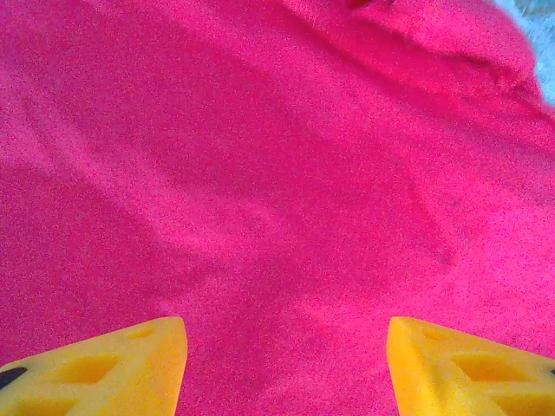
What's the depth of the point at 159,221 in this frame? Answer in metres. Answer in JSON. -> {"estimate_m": 0.157}
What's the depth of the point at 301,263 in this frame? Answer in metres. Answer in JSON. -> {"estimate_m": 0.180}
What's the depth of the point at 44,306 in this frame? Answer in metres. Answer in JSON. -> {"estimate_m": 0.148}
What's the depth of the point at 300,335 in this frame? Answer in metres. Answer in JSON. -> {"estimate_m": 0.185}
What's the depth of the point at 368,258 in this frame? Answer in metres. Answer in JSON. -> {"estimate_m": 0.191}
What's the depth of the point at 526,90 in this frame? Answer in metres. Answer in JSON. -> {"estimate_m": 0.203}
